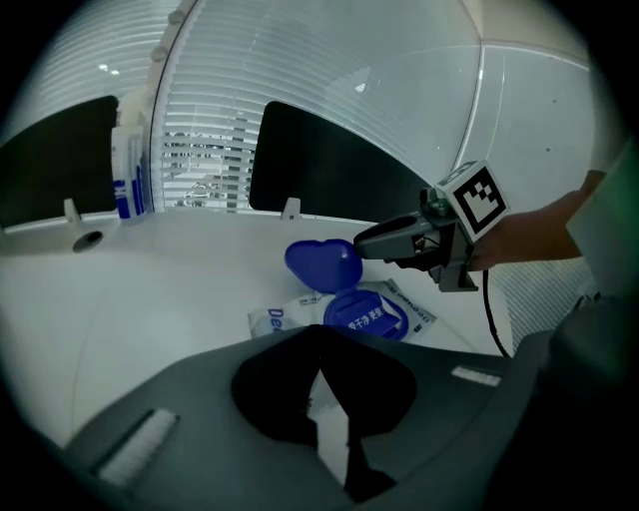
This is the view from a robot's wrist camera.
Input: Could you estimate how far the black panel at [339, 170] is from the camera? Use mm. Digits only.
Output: 355
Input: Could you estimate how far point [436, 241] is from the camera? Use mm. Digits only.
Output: 145
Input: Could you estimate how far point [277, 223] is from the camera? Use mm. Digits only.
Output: 328
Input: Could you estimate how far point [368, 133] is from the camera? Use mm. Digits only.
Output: 344
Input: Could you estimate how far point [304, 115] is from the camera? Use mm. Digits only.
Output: 240
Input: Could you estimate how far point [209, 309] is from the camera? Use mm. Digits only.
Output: 124
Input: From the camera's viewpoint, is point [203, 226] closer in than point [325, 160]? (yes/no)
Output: yes
